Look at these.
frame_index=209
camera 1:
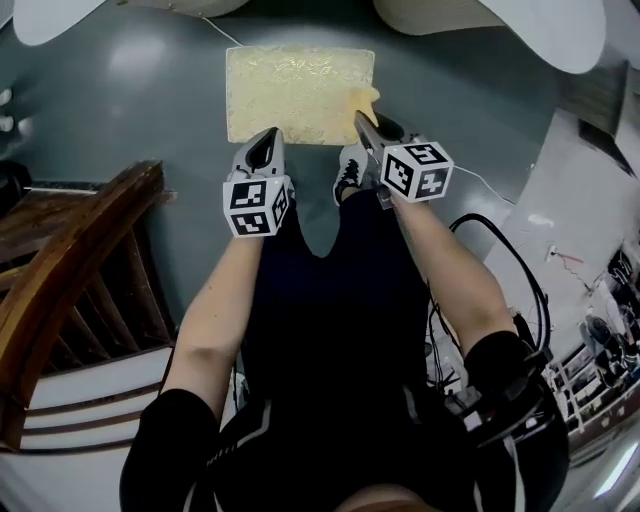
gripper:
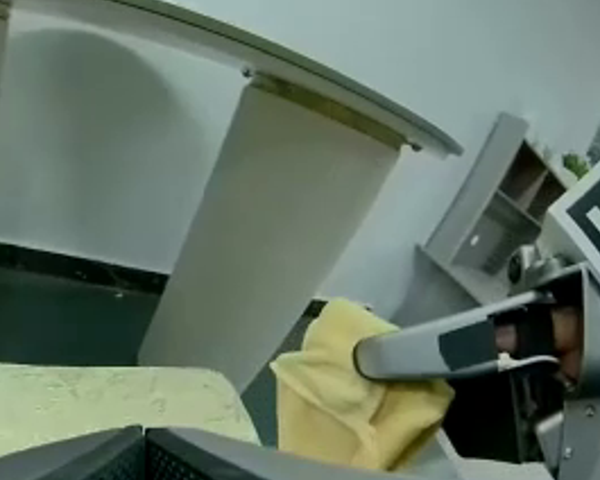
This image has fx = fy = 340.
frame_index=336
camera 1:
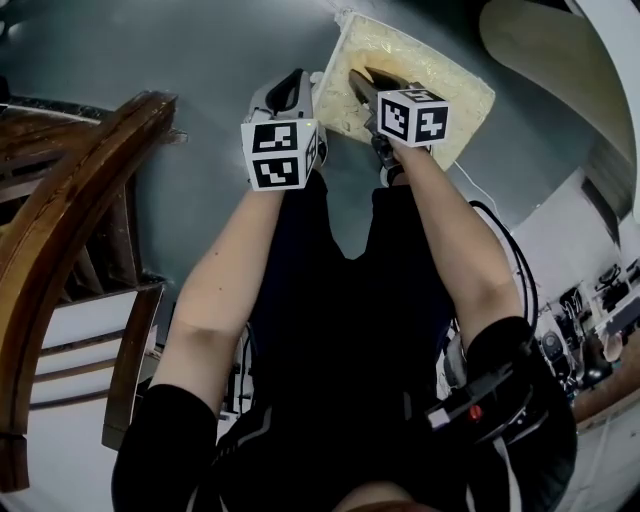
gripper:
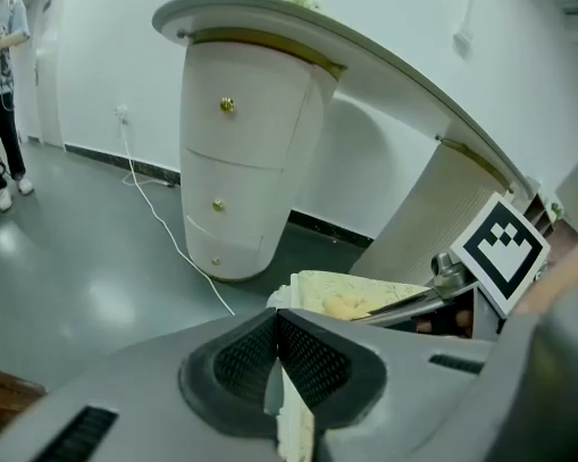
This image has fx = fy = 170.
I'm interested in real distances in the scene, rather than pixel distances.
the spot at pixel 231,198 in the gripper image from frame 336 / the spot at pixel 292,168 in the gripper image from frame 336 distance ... 6.6 inches
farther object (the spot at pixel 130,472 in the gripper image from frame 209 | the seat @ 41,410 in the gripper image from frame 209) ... The seat @ 41,410 in the gripper image from frame 209
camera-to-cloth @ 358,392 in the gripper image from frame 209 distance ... 8.2 inches
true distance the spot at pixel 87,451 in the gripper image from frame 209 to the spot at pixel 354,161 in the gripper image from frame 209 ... 19.7 inches
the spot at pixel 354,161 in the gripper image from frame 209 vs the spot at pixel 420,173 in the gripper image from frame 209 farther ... The spot at pixel 420,173 in the gripper image from frame 209
